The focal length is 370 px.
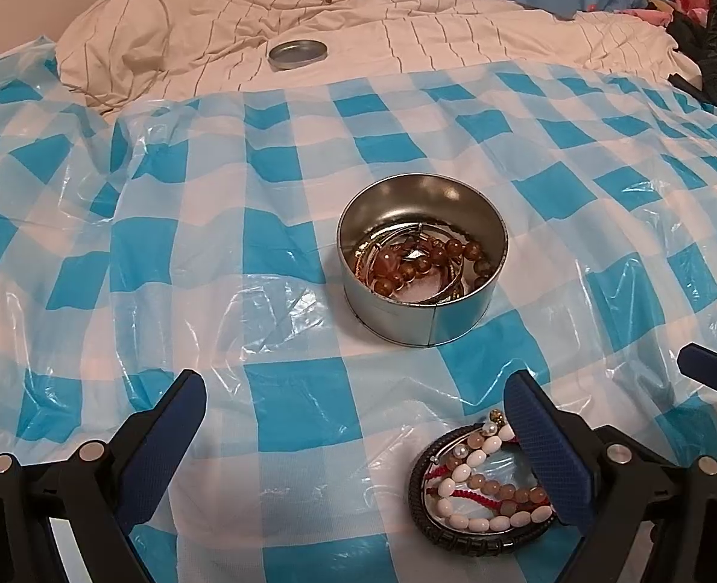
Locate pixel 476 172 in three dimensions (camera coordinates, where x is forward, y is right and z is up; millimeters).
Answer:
(292, 100, 100)

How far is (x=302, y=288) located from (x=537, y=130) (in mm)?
306

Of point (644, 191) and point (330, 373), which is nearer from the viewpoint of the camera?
point (330, 373)

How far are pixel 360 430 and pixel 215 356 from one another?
91 mm

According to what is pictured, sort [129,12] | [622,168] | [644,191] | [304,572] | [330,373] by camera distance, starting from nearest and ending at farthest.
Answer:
[304,572]
[330,373]
[644,191]
[622,168]
[129,12]

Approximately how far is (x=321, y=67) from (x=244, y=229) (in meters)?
0.377

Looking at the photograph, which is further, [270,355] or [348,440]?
[270,355]

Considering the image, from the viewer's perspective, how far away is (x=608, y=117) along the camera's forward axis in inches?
14.18

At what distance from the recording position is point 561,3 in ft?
2.037

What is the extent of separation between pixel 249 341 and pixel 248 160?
6.20 inches

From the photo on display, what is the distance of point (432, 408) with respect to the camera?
0.186 metres

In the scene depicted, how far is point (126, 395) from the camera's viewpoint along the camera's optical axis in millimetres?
187

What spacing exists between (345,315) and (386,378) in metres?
0.049

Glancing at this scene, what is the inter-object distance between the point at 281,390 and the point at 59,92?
455 millimetres

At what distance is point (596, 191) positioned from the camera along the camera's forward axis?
0.246 metres

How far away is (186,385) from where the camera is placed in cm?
9.8

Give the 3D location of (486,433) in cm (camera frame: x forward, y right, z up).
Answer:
(16.1, 6.1, -6.8)

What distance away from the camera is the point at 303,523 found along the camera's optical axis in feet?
0.479

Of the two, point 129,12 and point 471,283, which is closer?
point 471,283

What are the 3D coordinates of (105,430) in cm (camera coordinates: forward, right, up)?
(17.7, -15.3, -8.7)

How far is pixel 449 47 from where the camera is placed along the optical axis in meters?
0.532

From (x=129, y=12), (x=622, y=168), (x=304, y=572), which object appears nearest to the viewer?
(x=304, y=572)

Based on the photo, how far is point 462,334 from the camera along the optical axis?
21.2 centimetres
